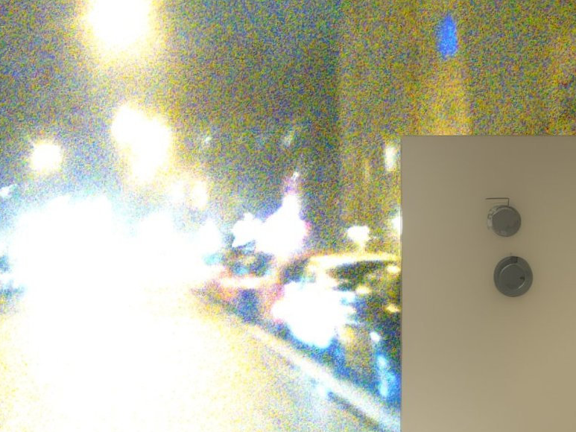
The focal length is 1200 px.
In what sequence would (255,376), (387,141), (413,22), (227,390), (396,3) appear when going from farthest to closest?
(387,141)
(396,3)
(413,22)
(255,376)
(227,390)

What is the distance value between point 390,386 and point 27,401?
3.70 meters

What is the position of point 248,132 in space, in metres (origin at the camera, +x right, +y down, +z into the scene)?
(-1.29, -2.60, 39.18)

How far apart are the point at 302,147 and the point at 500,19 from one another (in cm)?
731

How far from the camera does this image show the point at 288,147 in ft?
129

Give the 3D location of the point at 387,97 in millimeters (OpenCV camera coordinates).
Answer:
(4588, -5287, 57049)

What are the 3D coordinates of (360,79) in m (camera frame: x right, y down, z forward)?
(3.99, -7.26, 68.26)

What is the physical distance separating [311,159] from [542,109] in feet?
24.5

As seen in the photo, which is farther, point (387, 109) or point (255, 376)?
point (387, 109)

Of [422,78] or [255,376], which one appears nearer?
[255,376]

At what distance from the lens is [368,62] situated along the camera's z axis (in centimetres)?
6506

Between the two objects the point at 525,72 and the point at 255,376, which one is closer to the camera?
the point at 255,376

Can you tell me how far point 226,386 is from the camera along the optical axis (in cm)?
1376

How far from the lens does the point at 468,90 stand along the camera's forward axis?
39.3 meters

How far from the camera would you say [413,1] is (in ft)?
164

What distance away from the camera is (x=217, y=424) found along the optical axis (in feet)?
34.8

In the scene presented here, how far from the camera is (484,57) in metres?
39.3

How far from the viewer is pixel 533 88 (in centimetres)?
3930

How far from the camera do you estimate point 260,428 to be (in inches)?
413

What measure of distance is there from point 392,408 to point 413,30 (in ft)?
130

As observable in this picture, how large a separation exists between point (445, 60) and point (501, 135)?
4703mm

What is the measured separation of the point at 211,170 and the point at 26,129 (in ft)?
36.4

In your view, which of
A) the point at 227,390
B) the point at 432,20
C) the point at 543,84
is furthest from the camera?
the point at 432,20
